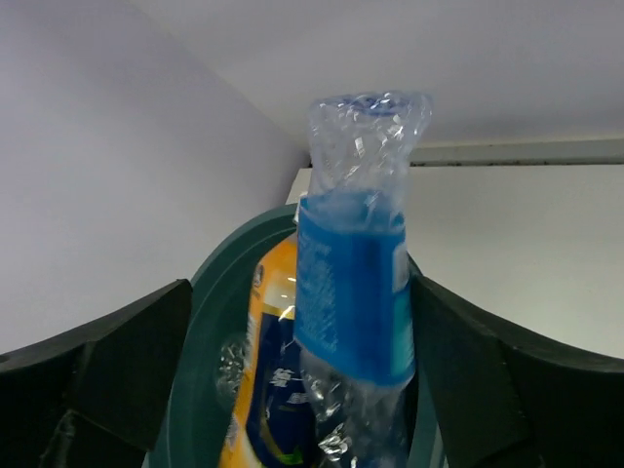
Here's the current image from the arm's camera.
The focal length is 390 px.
viewer distance to the point at (239, 368):
30.5 cm.
distance between the point at (62, 149) and the point at (285, 175):
34.3 cm.
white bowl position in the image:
White bowl not visible.
